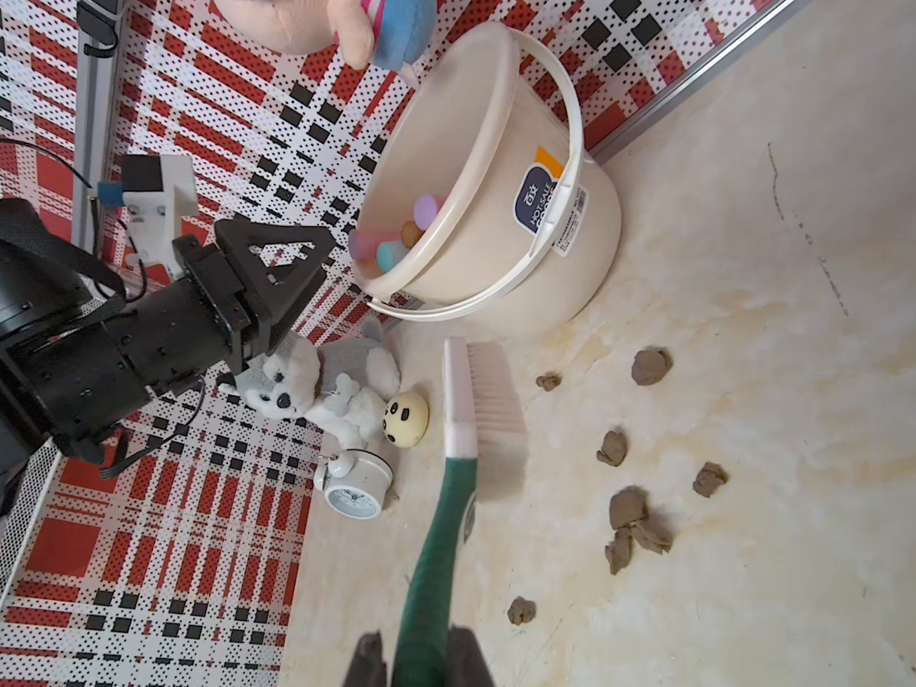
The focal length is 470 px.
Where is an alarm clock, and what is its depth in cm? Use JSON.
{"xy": [353, 477], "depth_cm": 57.8}
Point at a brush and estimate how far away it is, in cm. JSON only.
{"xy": [485, 416], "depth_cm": 16.6}
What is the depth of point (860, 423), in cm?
25.2
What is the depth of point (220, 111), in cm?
53.7
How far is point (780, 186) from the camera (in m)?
0.325
